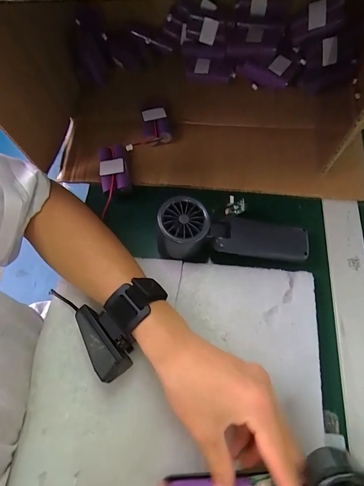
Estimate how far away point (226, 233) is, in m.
0.275
